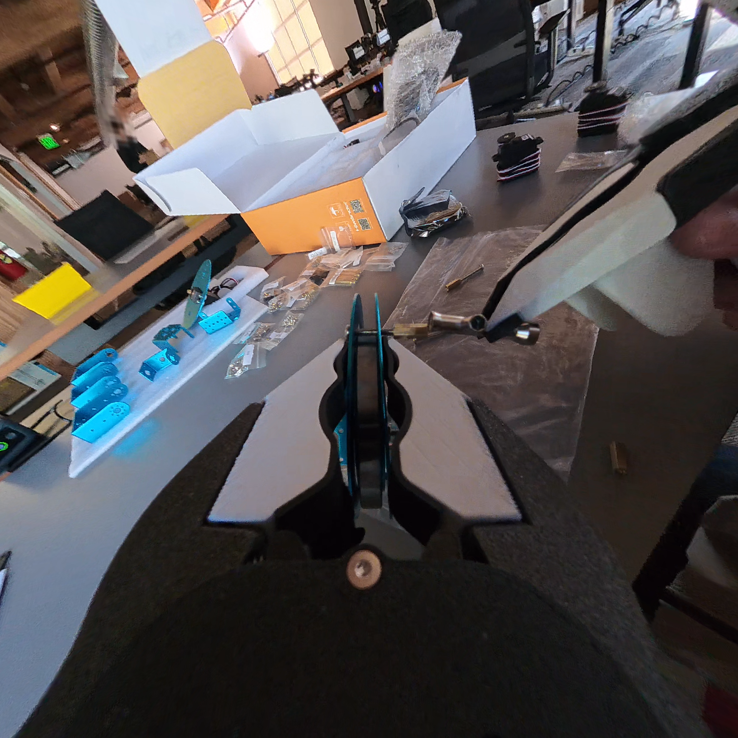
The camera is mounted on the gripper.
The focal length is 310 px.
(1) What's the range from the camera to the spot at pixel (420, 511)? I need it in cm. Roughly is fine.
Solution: Maybe 7 centimeters.
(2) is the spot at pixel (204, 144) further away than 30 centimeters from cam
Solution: yes
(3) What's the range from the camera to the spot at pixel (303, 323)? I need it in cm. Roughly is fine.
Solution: Close to 38 centimeters.
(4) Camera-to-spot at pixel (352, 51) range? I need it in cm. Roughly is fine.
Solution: About 445 centimeters from the camera.
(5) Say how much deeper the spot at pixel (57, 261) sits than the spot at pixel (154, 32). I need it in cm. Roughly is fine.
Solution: About 284 centimeters further away.
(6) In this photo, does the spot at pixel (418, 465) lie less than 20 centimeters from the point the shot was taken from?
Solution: yes
